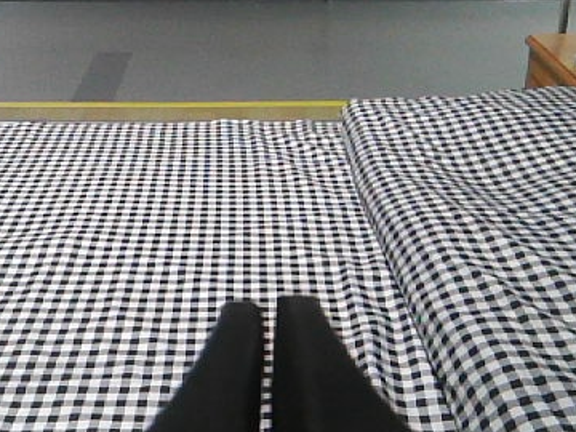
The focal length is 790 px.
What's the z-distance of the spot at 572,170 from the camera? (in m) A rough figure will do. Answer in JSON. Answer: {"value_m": 1.1}
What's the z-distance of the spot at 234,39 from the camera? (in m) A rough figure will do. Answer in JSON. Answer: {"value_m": 3.7}
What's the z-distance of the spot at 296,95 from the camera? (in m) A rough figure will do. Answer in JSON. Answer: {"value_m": 3.0}
